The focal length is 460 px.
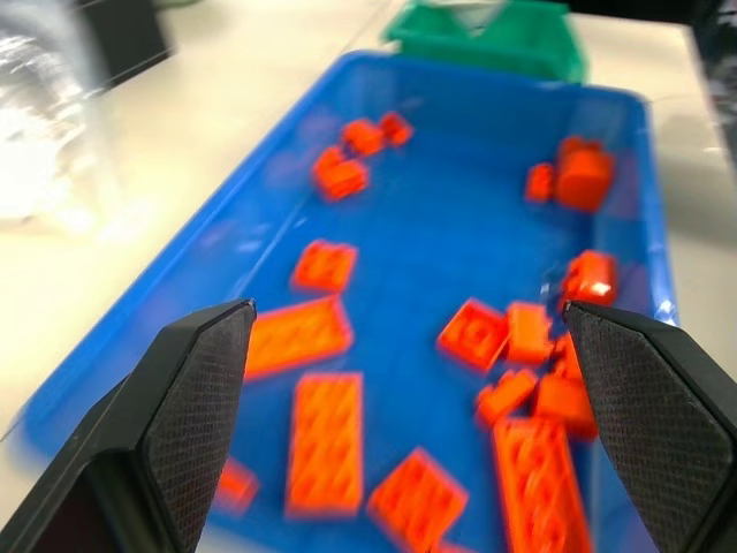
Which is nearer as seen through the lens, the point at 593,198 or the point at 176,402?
the point at 176,402

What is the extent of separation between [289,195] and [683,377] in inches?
10.32

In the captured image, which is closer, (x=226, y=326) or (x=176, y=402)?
(x=176, y=402)

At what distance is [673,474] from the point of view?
65 mm

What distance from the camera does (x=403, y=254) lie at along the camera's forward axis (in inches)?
11.29

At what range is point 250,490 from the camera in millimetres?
189

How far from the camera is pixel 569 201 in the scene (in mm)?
317

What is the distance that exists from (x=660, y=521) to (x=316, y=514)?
0.483 feet

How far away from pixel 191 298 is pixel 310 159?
0.140 meters

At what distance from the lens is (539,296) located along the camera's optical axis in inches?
10.42

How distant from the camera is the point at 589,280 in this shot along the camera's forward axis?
0.784 feet

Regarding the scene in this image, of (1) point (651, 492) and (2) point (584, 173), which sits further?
(2) point (584, 173)

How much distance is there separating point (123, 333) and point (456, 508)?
0.506 feet

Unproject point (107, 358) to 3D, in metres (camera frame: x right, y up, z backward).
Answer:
(-0.106, -0.033, -0.181)

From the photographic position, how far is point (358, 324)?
0.250 meters

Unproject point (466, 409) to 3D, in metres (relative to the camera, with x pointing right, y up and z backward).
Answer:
(0.047, -0.063, -0.217)

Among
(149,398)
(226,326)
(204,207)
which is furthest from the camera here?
(204,207)

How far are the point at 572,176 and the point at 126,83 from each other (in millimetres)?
438

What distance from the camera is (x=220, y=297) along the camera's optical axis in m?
0.247

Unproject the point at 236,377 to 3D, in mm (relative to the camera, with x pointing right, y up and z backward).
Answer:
(-26, -19, -89)

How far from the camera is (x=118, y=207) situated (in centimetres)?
29.9

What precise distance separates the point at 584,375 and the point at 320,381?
0.468ft

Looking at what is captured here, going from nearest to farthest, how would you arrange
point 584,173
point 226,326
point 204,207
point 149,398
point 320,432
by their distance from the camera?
1. point 149,398
2. point 226,326
3. point 320,432
4. point 204,207
5. point 584,173
